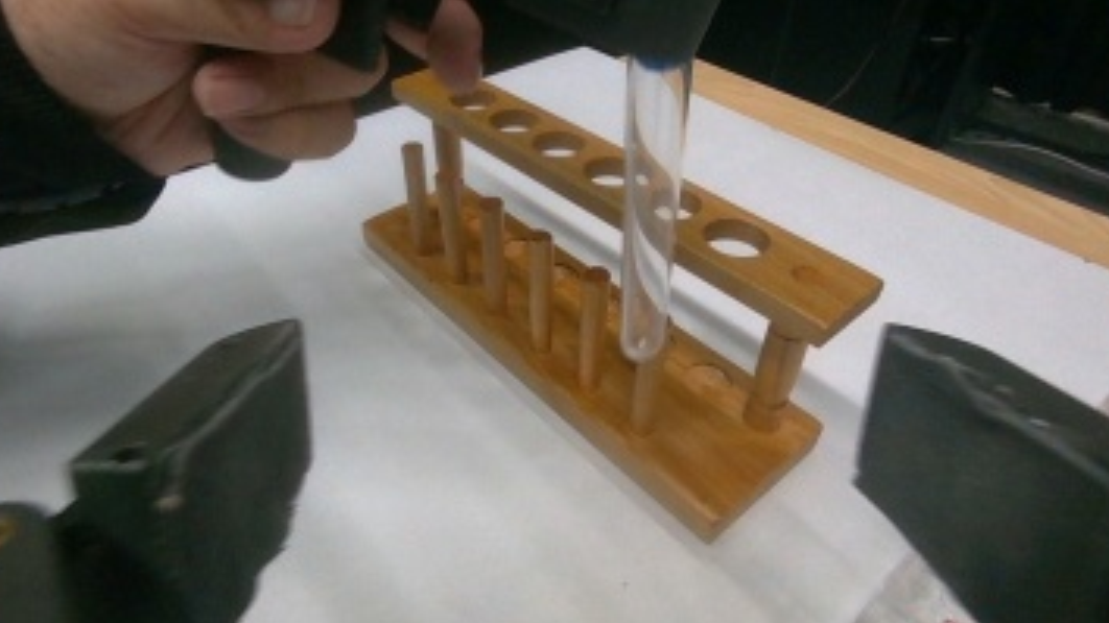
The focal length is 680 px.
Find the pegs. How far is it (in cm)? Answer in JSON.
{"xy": [543, 283], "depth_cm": 27.0}
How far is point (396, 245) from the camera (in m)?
0.354
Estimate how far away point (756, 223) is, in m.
0.239
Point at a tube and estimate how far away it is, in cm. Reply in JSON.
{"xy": [653, 195], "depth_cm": 16.6}
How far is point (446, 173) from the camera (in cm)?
29.9
